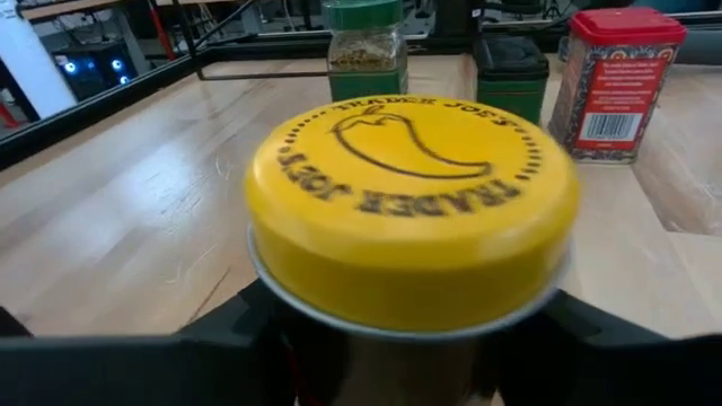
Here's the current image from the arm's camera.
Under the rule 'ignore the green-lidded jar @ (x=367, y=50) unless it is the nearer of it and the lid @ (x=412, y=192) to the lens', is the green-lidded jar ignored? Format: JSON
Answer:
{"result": "yes"}
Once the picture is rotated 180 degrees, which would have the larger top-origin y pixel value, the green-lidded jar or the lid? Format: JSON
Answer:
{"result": "the green-lidded jar"}
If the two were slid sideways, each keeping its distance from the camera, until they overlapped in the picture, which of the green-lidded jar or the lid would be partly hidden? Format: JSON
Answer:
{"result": "the green-lidded jar"}
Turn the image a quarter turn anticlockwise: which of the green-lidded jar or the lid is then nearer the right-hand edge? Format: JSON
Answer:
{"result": "the lid"}
